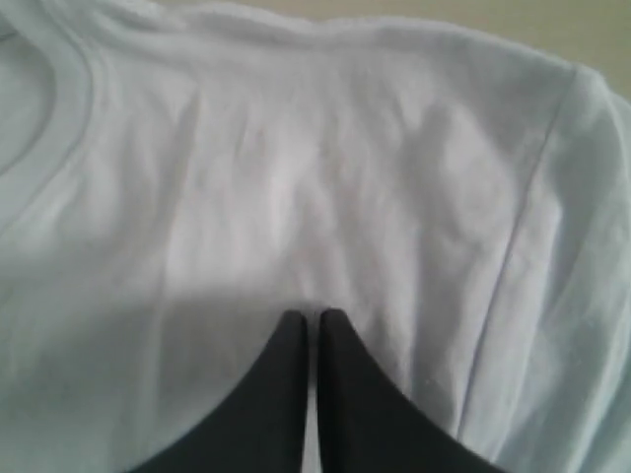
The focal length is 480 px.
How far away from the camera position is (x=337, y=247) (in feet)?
0.416

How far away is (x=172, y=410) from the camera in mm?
124

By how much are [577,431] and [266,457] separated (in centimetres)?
8.4

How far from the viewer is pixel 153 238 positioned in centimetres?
12.8

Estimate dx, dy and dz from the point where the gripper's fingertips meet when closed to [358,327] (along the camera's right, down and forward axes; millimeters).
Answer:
(12, -4, 2)

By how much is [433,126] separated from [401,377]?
6.5 centimetres

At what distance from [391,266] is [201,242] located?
0.050 meters

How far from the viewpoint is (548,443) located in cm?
11.3

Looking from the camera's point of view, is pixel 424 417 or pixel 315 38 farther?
pixel 315 38

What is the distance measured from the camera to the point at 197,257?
127 millimetres

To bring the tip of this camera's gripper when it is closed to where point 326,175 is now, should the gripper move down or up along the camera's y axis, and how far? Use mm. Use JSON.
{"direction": "up", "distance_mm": 43}

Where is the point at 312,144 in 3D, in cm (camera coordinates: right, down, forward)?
(-0.1, -2.0, 13.4)

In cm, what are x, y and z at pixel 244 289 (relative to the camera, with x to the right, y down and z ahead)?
(-1.8, 1.9, 12.7)

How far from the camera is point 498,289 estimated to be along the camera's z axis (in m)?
0.118

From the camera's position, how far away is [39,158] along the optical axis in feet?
0.428

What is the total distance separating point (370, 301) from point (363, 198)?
27 mm

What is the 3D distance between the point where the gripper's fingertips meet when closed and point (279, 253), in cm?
2.5

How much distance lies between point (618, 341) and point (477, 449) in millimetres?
40

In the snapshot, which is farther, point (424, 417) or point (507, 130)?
point (507, 130)

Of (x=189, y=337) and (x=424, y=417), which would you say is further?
(x=189, y=337)

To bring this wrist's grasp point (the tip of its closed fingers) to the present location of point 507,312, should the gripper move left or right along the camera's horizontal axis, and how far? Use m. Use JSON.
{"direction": "right", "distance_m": 0.046}

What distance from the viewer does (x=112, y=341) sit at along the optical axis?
0.411 ft

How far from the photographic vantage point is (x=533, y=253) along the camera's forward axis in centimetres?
11.8

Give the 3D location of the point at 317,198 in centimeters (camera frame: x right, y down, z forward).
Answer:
(0.1, -0.5, 13.1)
